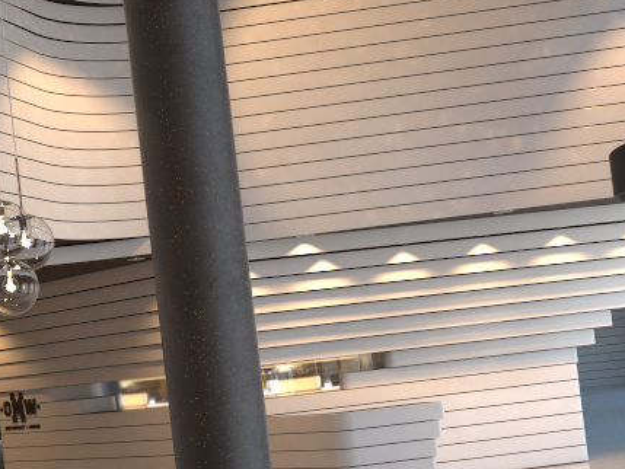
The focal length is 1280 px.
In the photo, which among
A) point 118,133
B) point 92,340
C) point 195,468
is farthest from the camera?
point 92,340

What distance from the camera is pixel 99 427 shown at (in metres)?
15.0

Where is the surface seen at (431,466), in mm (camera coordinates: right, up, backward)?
(1177, -2310, -12858)

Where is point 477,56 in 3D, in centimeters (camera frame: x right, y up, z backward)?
(159, 174, -1303)

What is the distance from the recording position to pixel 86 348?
1488 centimetres

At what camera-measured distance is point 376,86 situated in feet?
42.7

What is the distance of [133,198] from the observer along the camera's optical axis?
12831 millimetres

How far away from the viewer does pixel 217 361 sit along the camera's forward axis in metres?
4.83

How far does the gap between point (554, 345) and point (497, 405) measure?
35.0 inches

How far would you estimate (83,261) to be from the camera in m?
12.8

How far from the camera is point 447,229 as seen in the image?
13.5 meters

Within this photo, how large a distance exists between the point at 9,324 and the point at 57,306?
1.09m

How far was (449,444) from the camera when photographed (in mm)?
14144

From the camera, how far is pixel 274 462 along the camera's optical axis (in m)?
13.3

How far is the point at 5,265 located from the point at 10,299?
10cm

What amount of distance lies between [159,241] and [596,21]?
9035mm

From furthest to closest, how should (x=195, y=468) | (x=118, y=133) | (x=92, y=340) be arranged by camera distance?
(x=92, y=340) → (x=118, y=133) → (x=195, y=468)

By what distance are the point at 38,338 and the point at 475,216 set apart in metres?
5.61

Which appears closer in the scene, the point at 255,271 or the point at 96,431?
the point at 255,271

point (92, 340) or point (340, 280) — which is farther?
point (92, 340)

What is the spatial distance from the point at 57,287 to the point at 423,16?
5261 millimetres

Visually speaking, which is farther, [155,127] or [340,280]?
[340,280]

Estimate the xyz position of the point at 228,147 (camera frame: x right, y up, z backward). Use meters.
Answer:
(-0.33, 0.33, -4.99)
